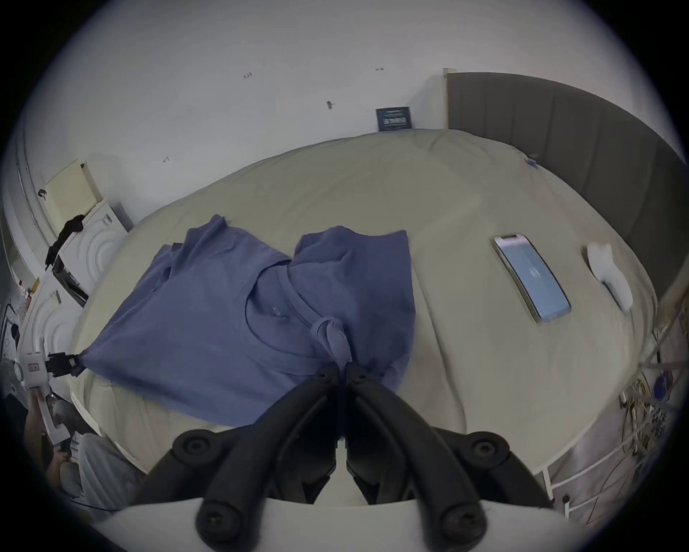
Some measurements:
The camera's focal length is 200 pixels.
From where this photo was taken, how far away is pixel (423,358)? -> 6.8 in
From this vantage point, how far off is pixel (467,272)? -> 8.7 in
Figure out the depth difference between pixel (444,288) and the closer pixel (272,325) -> 1.2 in
